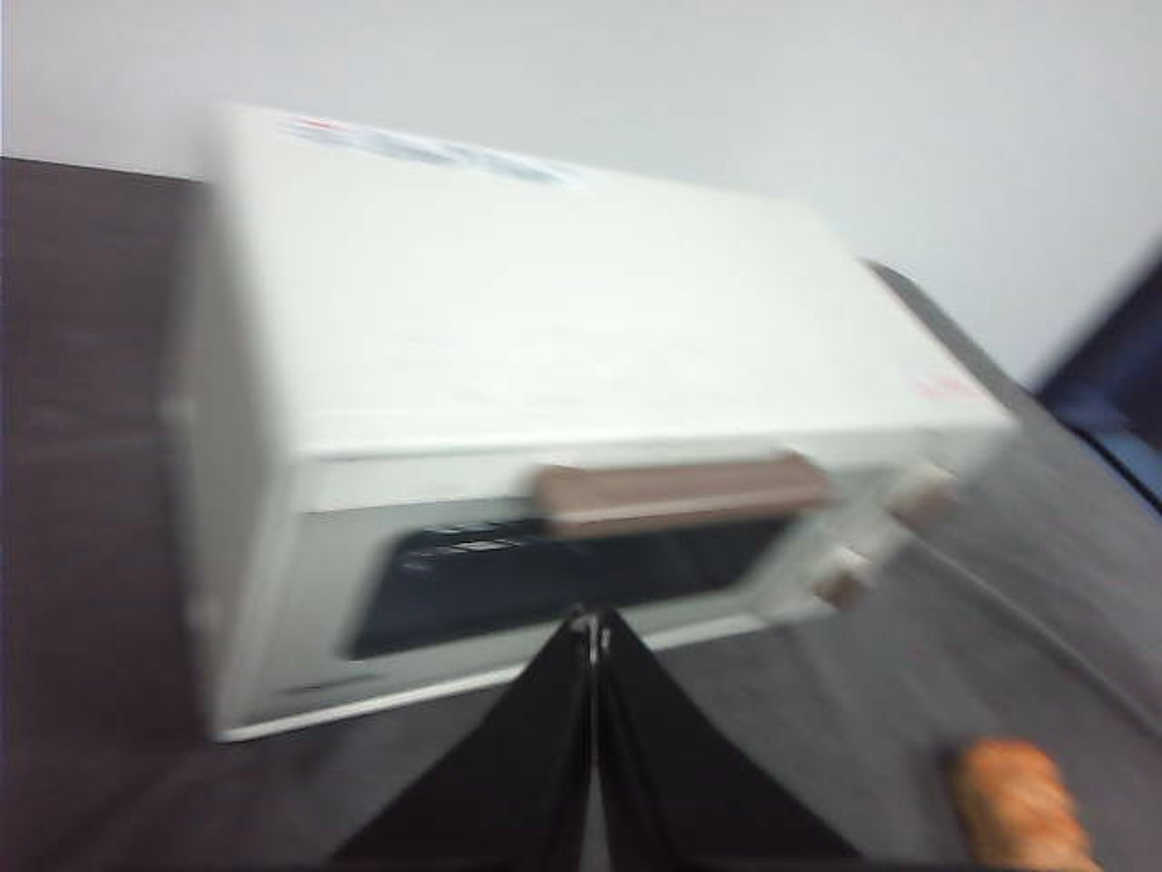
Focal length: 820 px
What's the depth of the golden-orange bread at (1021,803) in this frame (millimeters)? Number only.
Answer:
472
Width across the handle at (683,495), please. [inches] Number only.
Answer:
0.9
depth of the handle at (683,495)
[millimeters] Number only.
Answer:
300
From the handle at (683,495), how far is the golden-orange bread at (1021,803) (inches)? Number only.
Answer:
13.0
